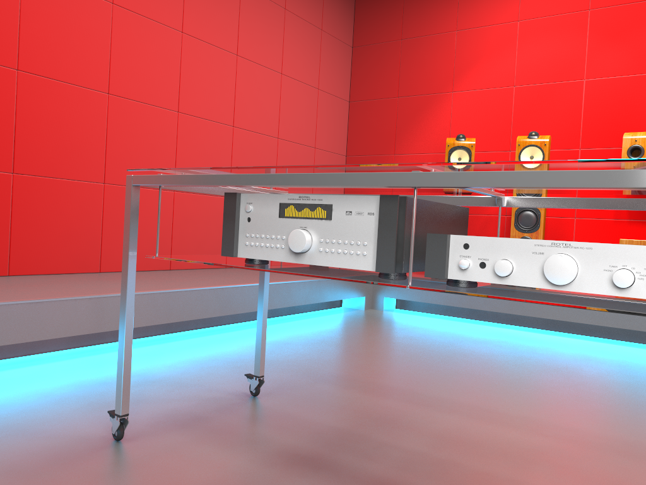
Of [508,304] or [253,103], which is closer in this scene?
[508,304]

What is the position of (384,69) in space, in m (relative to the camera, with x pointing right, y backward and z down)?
(0.55, -4.96, -1.53)

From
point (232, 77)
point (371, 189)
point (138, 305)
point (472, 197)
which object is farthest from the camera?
point (232, 77)

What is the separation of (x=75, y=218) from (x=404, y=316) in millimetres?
2171

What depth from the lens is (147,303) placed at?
2.45 m

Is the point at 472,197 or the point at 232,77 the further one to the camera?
the point at 232,77

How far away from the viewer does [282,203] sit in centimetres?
117

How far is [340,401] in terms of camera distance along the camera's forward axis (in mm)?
1856

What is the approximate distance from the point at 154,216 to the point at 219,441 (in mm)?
2214

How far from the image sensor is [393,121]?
16.1 feet

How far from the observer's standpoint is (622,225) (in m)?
3.89

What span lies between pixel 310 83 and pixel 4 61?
8.18 feet

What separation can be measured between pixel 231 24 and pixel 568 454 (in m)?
3.40

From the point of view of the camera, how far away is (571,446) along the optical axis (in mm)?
1569

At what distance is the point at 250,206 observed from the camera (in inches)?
47.9

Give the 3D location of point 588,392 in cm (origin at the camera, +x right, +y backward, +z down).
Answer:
(102, -215, 58)

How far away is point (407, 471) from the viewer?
1.34 metres

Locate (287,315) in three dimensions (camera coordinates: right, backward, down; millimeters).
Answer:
(-229, -3599, 469)

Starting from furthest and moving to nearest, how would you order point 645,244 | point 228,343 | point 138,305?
point 645,244, point 228,343, point 138,305

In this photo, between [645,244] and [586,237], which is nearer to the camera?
[645,244]

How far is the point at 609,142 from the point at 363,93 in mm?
2108

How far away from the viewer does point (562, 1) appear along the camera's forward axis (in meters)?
4.13

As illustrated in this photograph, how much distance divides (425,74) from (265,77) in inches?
55.9
